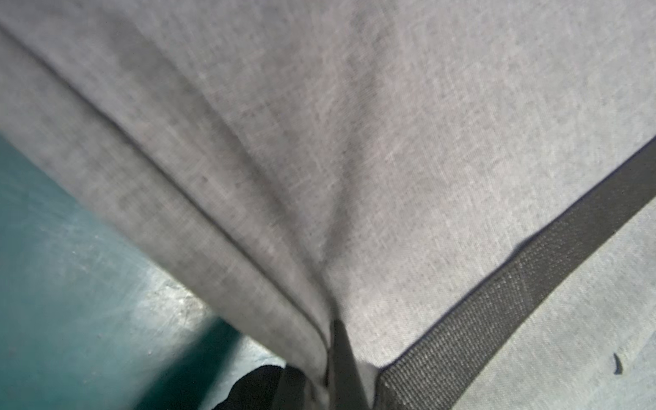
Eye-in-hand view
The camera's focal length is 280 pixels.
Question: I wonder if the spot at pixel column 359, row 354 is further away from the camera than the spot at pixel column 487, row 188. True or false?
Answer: True.

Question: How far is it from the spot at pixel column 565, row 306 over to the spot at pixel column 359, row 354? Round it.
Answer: Around 10 centimetres.

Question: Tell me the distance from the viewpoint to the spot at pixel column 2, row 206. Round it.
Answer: Around 9 centimetres.

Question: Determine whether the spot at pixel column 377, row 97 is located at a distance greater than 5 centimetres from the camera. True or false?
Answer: True.

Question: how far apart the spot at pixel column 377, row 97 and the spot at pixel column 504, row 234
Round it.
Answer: Around 7 centimetres.

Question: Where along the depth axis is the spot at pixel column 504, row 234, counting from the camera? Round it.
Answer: Around 11 centimetres.

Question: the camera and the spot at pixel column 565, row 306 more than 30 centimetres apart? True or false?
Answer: False.

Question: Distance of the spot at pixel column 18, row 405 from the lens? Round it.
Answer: Around 12 centimetres.

